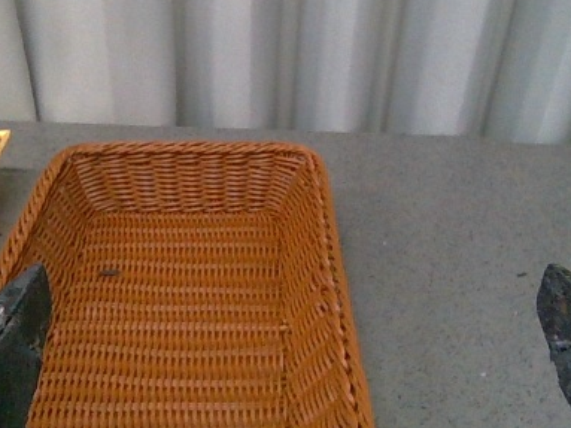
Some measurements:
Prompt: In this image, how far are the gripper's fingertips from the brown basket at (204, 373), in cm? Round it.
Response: around 33 cm

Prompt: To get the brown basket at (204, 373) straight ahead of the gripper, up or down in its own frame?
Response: down

